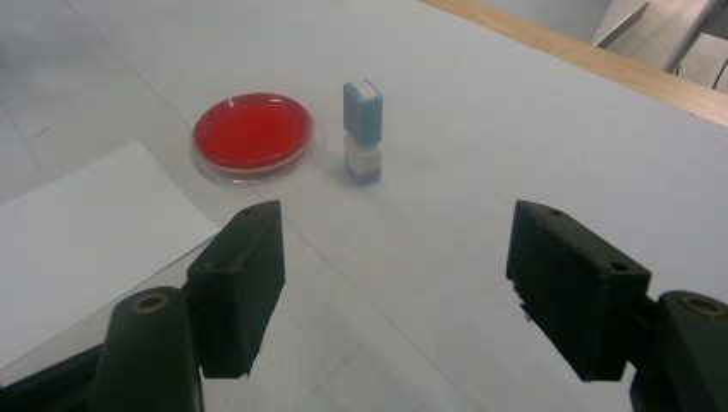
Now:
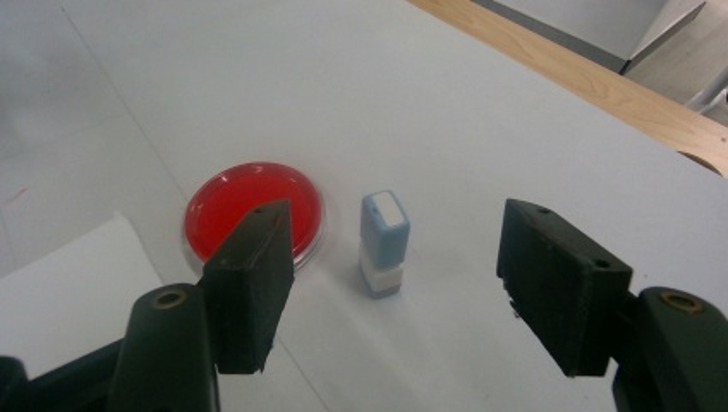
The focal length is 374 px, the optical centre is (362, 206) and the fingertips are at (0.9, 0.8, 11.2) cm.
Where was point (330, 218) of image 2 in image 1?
[318, 134]
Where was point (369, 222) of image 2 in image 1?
[350, 98]
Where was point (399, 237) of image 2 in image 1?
[374, 111]
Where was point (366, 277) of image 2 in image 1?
[351, 167]
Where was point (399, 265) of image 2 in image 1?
[377, 145]
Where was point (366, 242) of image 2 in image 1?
[349, 127]
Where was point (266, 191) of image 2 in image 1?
[262, 113]
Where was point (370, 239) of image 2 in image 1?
[352, 117]
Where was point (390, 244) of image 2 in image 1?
[368, 120]
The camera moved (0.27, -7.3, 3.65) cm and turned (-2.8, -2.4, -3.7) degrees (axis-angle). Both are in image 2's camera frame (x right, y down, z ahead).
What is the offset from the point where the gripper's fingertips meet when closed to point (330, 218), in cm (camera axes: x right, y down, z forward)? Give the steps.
Same point in image 1: (318, 134)
Lens distortion: small
With the camera's turn undone = (318, 134) rotated by (2.8, 2.4, 3.7) degrees = (339, 113)
Parallax in y = 113 - 218 = -105 px
Pixels from centre = 113 - 206 = -93 px
Depth = (focal length * move down - pixels from centre * move ahead) / parallax = (374 * (-7.3) - (-93) * 3.65) / (-105) = (-2730.2 - (-339.45)) / (-105) = -2390.75 / (-105) = 22.8 cm
Right of the camera = (x - centre x) * depth / focal length = (330 - 362) * 22.8 / 374 = -2.0 cm
Down from the camera = (y - centre y) * depth / focal length = (218 - 206) * 22.8 / 374 = 0.7 cm
Offset = (right, down, depth) - fingertips = (-2.0, 0.7, 22.8) - (0.9, 0.8, 11.2) = (-2.9, -0.1, 11.6) cm
Would the fingertips close on that exact spot? no
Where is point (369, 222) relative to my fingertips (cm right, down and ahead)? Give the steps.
Same point in image 1: (350, 98)
Lens distortion: small
With the camera's turn undone = (350, 98) rotated by (2.8, 2.4, 3.7) degrees = (373, 78)
Parallax in y = 78 - 222 = -144 px
Pixels from centre = 78 - 206 = -128 px
Depth = (focal length * move down - pixels from centre * move ahead) / parallax = (374 * (-7.3) - (-128) * 3.65) / (-144) = (-2730.2 - (-467.2)) / (-144) = -2263 / (-144) = 15.7 cm
Right of the camera = (x - centre x) * depth / focal length = (369 - 362) * 15.7 / 374 = 0.3 cm
Down from the camera = (y - centre y) * depth / focal length = (222 - 206) * 15.7 / 374 = 0.7 cm
Offset = (right, down, depth) - fingertips = (0.3, 0.7, 15.7) - (0.9, 0.8, 11.2) = (-0.6, -0.1, 4.5) cm
Would the fingertips close on that exact spot? no
